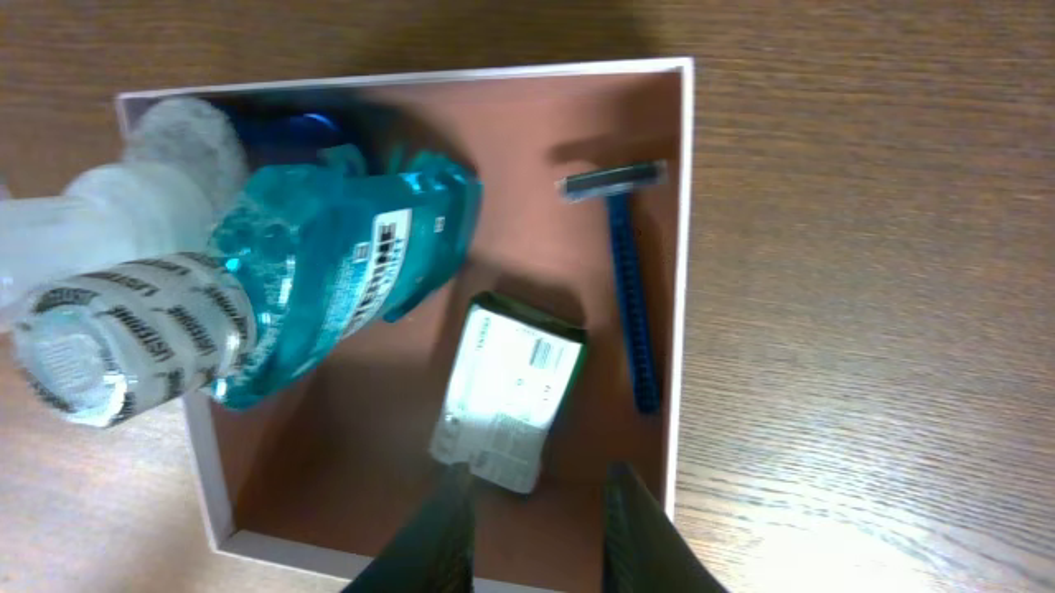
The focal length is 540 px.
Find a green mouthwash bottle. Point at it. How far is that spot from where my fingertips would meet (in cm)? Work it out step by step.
Where the fingertips would meet: pixel (521, 490), depth ≈ 9.5 cm
Green mouthwash bottle: pixel (338, 244), depth ≈ 14.6 cm
Ahead = object depth - fingertip depth = 14.6 - 9.5 = 5.1 cm
Right of the fingertips ≈ -5.0 cm
Down from the fingertips ≈ -4.8 cm
Distance = sqrt(ahead^2 + right^2 + down^2) = sqrt(5.1^2 + (-5.0)^2 + (-4.8)^2) = 8.6 cm
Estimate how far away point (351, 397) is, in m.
0.300
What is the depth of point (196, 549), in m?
0.374
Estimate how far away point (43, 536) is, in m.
0.413
